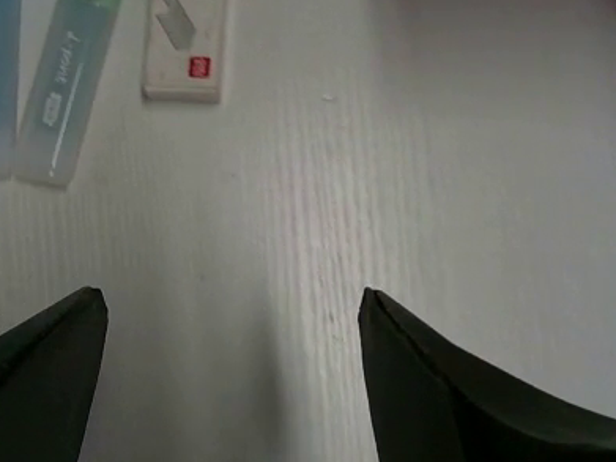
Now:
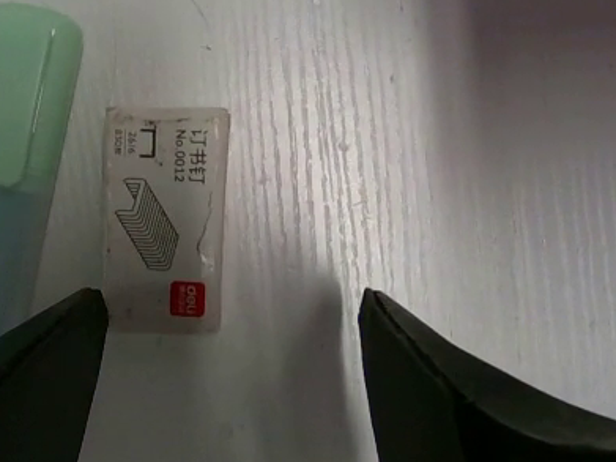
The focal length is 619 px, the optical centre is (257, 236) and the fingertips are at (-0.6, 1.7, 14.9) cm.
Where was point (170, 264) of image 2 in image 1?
[190, 46]
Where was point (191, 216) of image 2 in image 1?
[204, 18]
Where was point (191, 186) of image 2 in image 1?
[204, 0]
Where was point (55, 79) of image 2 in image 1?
out of view
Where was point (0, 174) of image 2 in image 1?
out of view
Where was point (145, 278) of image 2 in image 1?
[173, 54]
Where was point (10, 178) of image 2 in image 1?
out of view
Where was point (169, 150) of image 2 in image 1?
out of view
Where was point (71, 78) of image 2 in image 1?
out of view
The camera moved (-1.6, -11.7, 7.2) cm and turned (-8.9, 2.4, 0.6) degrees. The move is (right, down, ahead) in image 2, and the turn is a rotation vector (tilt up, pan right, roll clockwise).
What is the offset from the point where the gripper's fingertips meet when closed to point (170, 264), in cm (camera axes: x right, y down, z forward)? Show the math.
Same point in image 1: (190, 46)
Lens distortion: small
Without the rotation = (190, 46) rotated by (8.9, -2.4, -0.6) degrees = (156, -66)
Shift in y = -66 - 264 = -330 px
Pixels from centre = -66 - 236 = -302 px
Depth = (focal length * move down - pixels from centre * move ahead) / shift = (619 * (-11.7) - (-302) * 7.2) / (-330) = (-7242.3 - (-2174.4)) / (-330) = -5067.9 / (-330) = 15.4 cm
Right of the camera = (x - centre x) * depth / focal length = (170 - 257) * 15.4 / 619 = -2.2 cm
Down from the camera = (y - centre y) * depth / focal length = (264 - 236) * 15.4 / 619 = 0.7 cm
Offset = (right, down, depth) - fingertips = (-2.2, 0.7, 15.4) - (-0.6, 1.7, 14.9) = (-1.6, -1.0, 0.5) cm
Would the fingertips close on that exact spot? maybe
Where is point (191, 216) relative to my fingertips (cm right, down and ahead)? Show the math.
Same point in image 1: (204, 18)
Lens distortion: small
Without the rotation = (204, 18) rotated by (8.9, -2.4, -0.6) degrees = (170, -98)
Shift in y = -98 - 216 = -314 px
Pixels from centre = -98 - 236 = -334 px
Depth = (focal length * move down - pixels from centre * move ahead) / shift = (619 * (-11.7) - (-334) * 7.2) / (-314) = (-7242.3 - (-2404.8)) / (-314) = -4837.5 / (-314) = 15.4 cm
Right of the camera = (x - centre x) * depth / focal length = (191 - 257) * 15.4 / 619 = -1.6 cm
Down from the camera = (y - centre y) * depth / focal length = (216 - 236) * 15.4 / 619 = -0.5 cm
Offset = (right, down, depth) - fingertips = (-1.6, -0.5, 15.4) - (-0.6, 1.7, 14.9) = (-1.0, -2.2, 0.5) cm
Would the fingertips close on that exact spot? no
